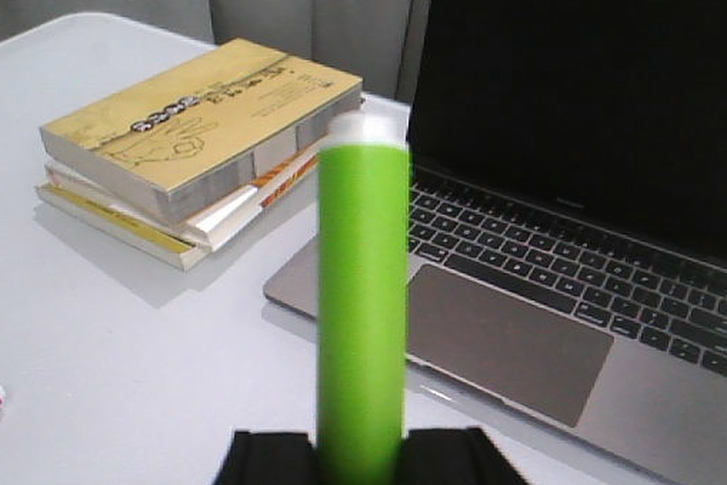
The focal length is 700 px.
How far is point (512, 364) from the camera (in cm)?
44.0
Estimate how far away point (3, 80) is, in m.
0.707
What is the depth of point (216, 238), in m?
0.497
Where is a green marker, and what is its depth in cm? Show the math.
Pixel: (366, 152)
Edges: (317, 382), (403, 383)
Span in the image = √((403 - 317)² + (383 - 382)²) = 86 px
True span ≈ 1.3 cm
Distance from the camera = focal length · true span / span in the image = 700 · 1.3 / 86 = 10.6 cm
